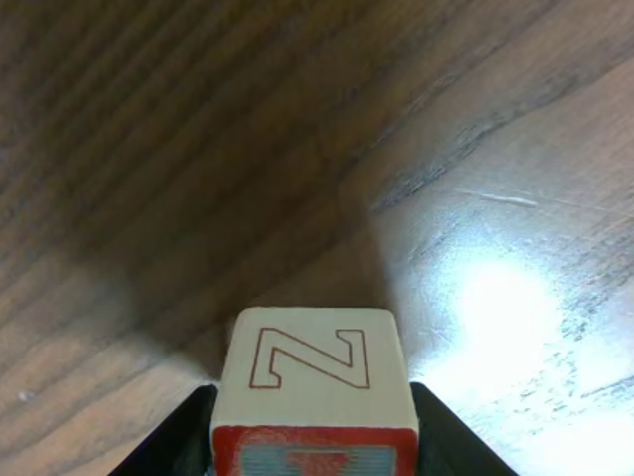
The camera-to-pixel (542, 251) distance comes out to 9.1 cm.
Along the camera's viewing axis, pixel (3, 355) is 10.4 cm out.
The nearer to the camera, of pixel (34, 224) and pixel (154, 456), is pixel (154, 456).
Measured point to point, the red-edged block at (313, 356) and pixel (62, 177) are 5.4 cm apart.
